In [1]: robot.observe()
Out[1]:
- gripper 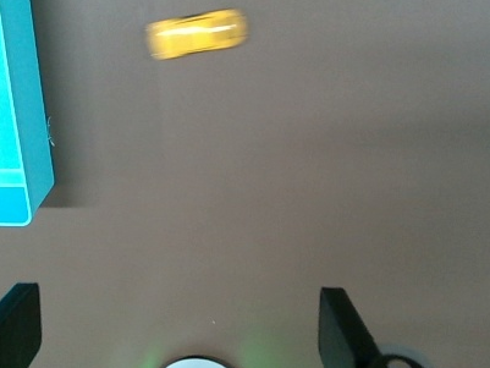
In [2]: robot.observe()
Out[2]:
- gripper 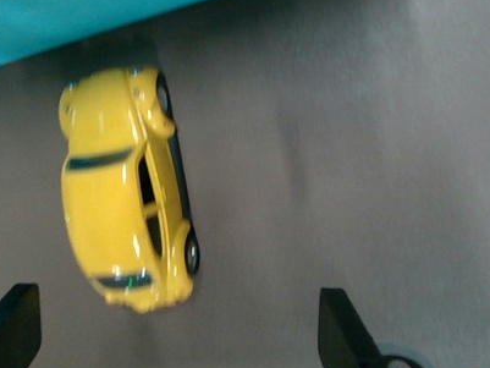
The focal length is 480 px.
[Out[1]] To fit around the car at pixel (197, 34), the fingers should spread 2 inches.
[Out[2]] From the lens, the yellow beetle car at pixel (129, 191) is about 7 inches away.
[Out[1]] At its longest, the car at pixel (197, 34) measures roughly 5 inches.
